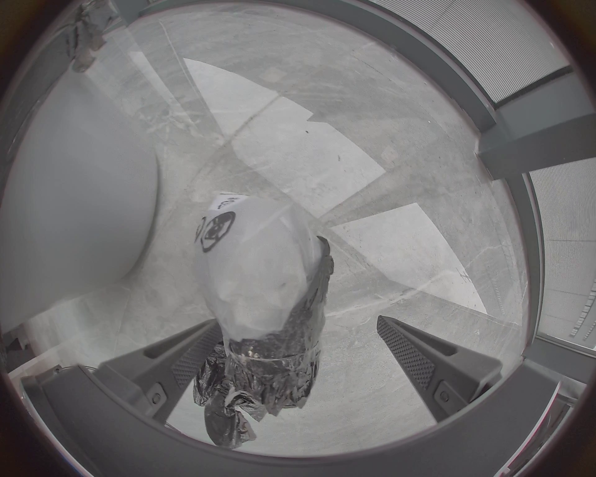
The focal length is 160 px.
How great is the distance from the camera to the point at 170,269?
0.155 metres

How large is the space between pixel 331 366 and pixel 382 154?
0.266 meters

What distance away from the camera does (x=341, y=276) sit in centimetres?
17.1

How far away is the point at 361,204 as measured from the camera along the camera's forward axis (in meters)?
0.170

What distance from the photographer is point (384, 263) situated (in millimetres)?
172

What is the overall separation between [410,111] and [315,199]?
7.81 inches

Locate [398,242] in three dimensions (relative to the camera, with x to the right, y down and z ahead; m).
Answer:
(0.120, 0.004, 0.171)

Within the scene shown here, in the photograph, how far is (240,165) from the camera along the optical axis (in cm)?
16.4

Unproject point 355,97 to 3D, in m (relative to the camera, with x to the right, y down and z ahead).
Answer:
(0.077, -0.185, 0.160)

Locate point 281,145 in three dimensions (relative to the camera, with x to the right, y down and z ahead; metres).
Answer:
(-0.018, -0.105, 0.165)

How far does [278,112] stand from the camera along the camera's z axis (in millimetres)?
162

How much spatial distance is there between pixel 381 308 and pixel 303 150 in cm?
20.3

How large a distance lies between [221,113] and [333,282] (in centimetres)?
24.1

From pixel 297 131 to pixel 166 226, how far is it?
18.8 centimetres

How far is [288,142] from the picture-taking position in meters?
0.165

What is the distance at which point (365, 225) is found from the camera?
171 millimetres

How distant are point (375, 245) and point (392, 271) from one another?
40 millimetres

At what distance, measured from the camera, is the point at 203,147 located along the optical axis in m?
0.158
